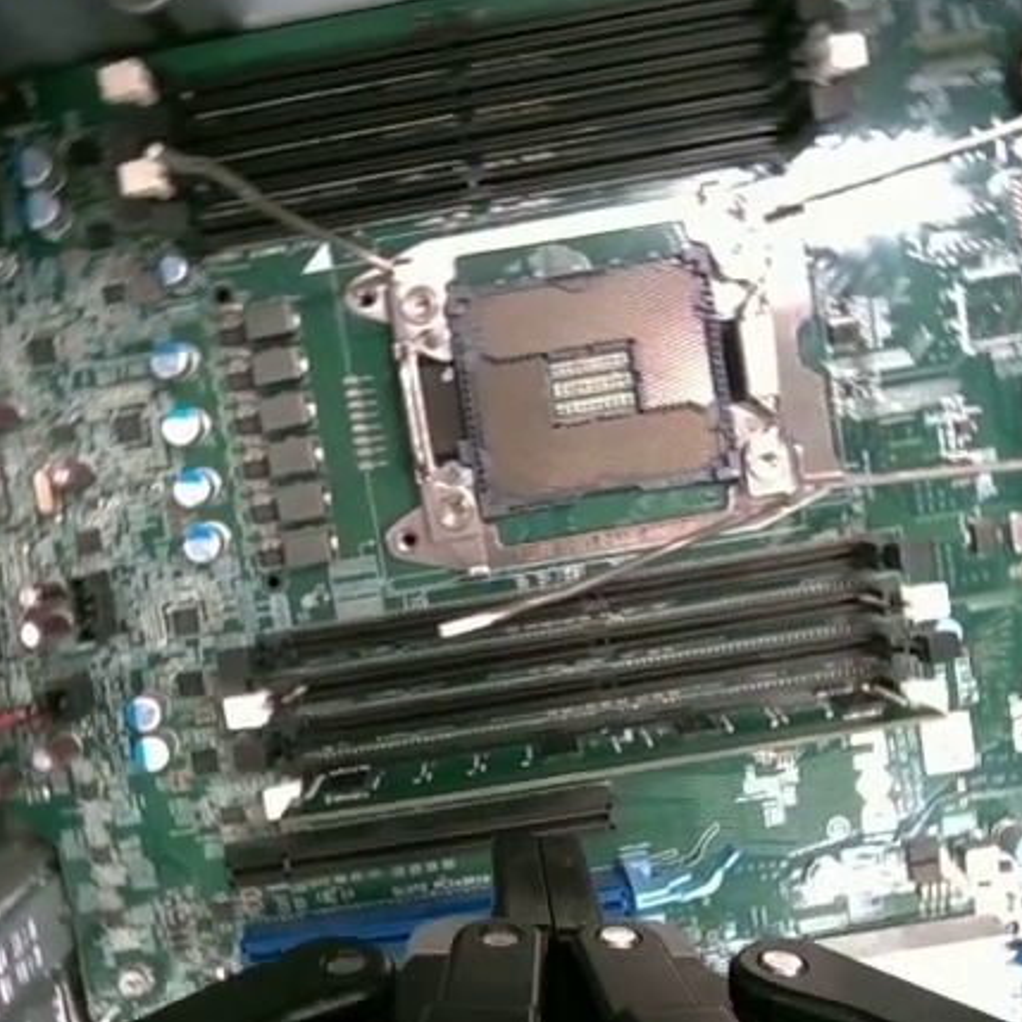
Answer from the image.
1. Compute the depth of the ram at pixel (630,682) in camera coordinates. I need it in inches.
About 8.3 in from the camera.
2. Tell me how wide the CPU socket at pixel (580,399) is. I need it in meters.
Probably around 0.059 m.
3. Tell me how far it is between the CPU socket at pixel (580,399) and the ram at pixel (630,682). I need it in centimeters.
It comes to 6.5 cm.
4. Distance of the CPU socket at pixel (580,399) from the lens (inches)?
It's roughly 8.3 in from the lens.
